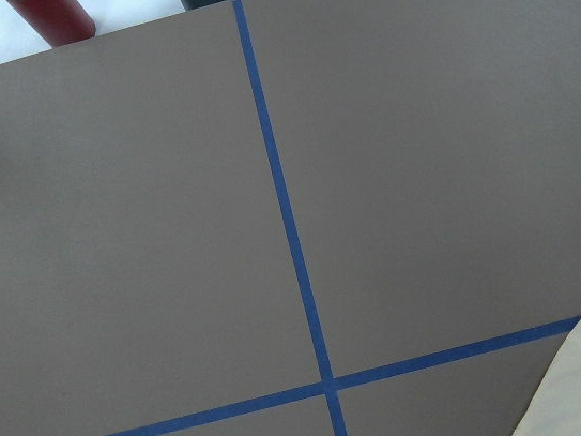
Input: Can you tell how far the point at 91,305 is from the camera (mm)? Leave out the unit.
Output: 456
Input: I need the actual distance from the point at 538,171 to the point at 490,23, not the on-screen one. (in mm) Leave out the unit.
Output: 159
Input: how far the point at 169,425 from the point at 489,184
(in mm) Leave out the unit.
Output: 347
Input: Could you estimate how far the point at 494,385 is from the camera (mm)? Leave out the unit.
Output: 400
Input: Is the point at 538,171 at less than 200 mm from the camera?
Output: no
